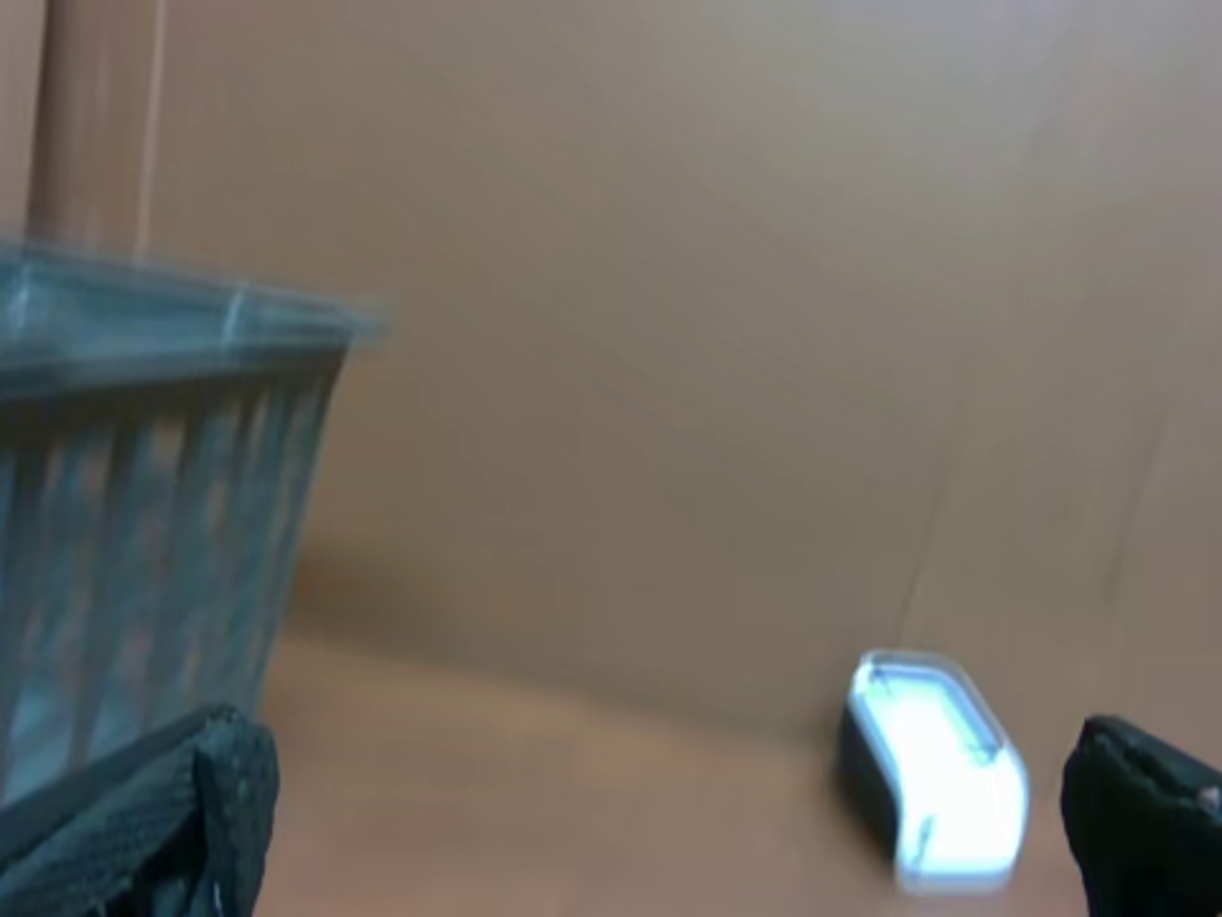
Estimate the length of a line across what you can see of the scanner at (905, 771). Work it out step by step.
Real size ≈ 12.2 cm
Edge pixels: (838, 771), (1024, 771)
Size in pixels = 1024 - 838 = 186 px
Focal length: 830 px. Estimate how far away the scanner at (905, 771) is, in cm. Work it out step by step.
Depth = focal length × real size / size in pixels = 830 × 12.2 / 186 = 54.4 cm
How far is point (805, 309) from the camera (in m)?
0.60
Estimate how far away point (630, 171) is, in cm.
59.8
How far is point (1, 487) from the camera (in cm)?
18.8
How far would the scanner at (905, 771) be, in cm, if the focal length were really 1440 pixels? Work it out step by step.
Depth = focal length × real size / size in pixels = 1440 × 12.2 / 186 = 94.5 cm
